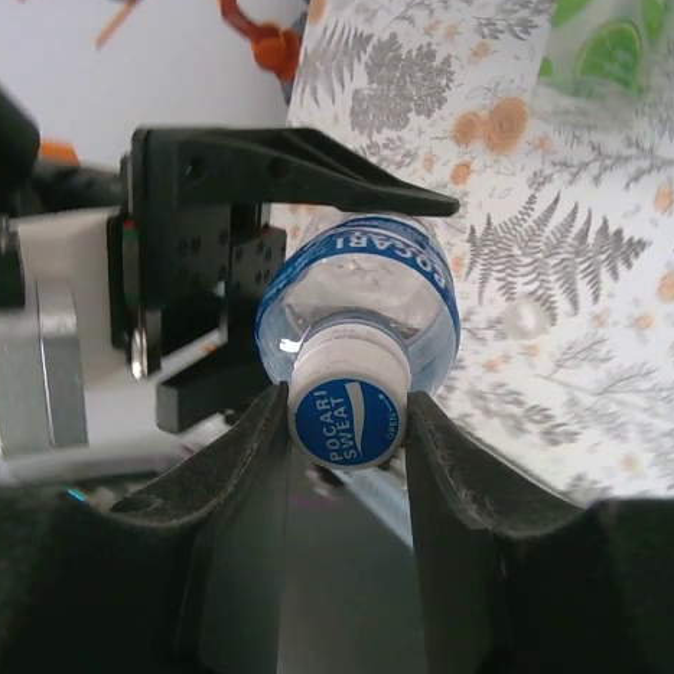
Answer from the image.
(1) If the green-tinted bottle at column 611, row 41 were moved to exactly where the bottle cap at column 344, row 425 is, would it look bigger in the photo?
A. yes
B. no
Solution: A.
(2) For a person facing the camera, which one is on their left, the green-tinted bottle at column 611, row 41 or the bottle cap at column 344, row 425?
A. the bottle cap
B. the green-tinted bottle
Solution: B.
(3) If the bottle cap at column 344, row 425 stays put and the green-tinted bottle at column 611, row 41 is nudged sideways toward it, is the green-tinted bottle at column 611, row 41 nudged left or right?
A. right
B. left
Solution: B.
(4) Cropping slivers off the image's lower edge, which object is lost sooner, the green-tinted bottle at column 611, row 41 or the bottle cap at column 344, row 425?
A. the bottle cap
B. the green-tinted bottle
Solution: A.
